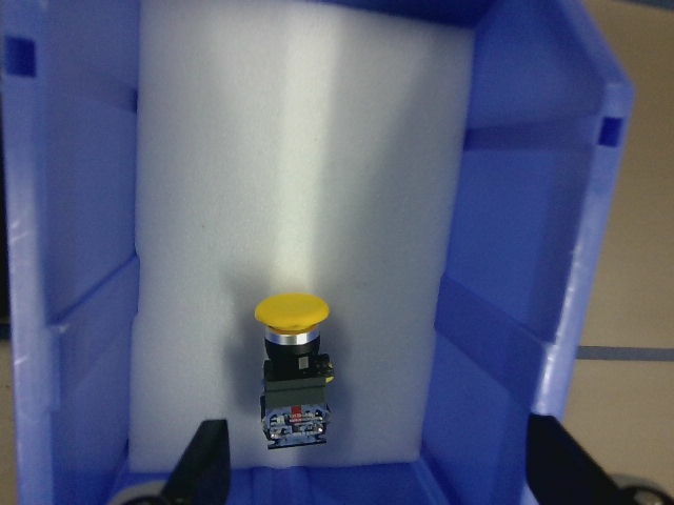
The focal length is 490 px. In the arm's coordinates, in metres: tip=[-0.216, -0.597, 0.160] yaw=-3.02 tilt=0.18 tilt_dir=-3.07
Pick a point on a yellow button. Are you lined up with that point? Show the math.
Yellow button: at (296, 312)
Where the gripper would land: (321, 326)
Error right in the image ~ -0.016 m
Error up in the image ~ 0.016 m
Image right, in the arm's axes = (cos(yaw), sin(yaw)) = (cos(-3.02), sin(-3.02)) = (-0.993, -0.121)
Image up, in the arm's axes = (-sin(yaw), cos(yaw)) = (0.121, -0.993)
Move = error right * image right + error up * image up = -0.016 * (-0.993, -0.121) + 0.016 * (0.121, -0.993) = (0.018, -0.014) m
Target = tip + move = (-0.216, -0.597) + (0.018, -0.014) = (-0.198, -0.611) m
Distance to move = sqrt(0.018**2 + (-0.014)**2) = 0.023 m
Lined up (within 0.02 m)? 0.023 >= 0.02, so no
